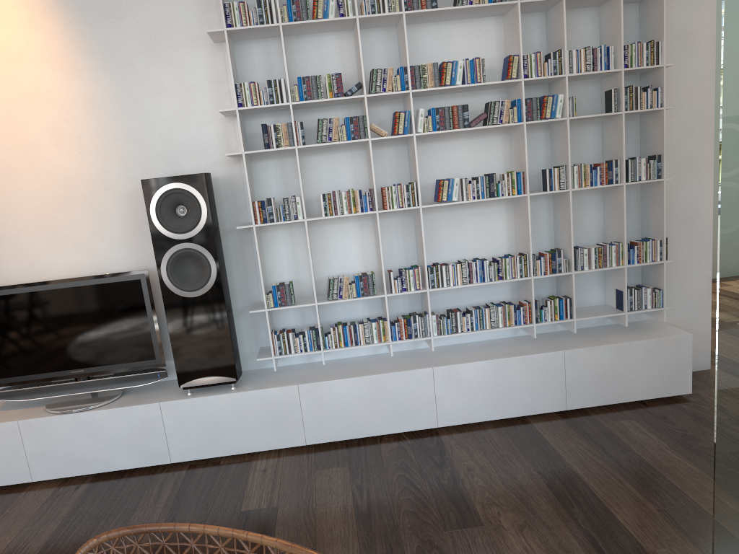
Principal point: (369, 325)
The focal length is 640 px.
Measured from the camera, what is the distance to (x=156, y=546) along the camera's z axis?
2354mm

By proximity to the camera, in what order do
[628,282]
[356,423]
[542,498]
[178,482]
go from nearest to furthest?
[542,498] < [178,482] < [356,423] < [628,282]

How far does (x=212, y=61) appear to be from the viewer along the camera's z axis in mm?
2977

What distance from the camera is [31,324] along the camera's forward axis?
2981 millimetres

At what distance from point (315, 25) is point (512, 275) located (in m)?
1.46

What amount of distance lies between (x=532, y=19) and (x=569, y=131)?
1.84ft

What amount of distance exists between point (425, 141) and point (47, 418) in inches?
87.0

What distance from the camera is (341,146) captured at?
3110 mm

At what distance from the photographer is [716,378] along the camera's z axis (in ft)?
3.65

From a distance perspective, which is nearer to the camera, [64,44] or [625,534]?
[625,534]

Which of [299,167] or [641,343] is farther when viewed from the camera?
[641,343]

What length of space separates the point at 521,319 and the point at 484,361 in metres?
0.31

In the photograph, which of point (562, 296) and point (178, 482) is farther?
point (562, 296)

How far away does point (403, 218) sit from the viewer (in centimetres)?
321

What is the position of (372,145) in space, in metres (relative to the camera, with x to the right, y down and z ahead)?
(0.02, -0.88, 3.12)

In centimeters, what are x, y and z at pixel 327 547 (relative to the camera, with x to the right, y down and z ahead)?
(-15, 78, 223)

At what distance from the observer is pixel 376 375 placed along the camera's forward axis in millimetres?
3008

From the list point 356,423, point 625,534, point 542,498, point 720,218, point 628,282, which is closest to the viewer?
point 720,218

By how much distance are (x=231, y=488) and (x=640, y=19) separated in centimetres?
291

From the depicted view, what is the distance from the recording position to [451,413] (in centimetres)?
308

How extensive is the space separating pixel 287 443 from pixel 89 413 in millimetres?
918

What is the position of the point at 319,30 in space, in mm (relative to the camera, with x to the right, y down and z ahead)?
(-231, -1356, 2938)

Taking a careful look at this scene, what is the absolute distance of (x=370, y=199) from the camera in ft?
9.72
